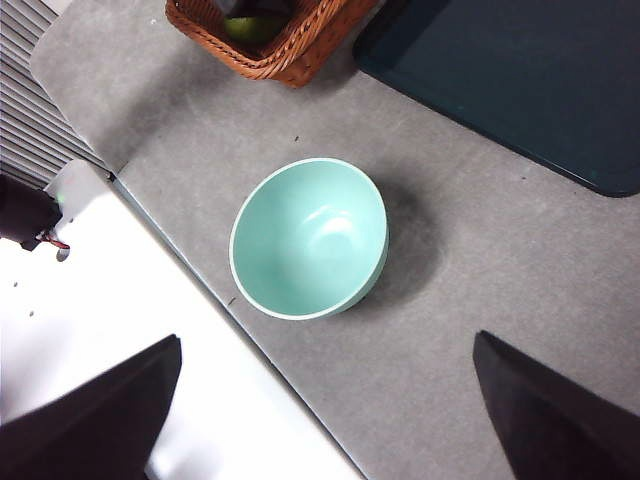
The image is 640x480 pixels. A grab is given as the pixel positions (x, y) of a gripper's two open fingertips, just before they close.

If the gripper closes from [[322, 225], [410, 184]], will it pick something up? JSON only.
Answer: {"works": true}

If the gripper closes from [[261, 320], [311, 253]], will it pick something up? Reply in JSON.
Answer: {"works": true}

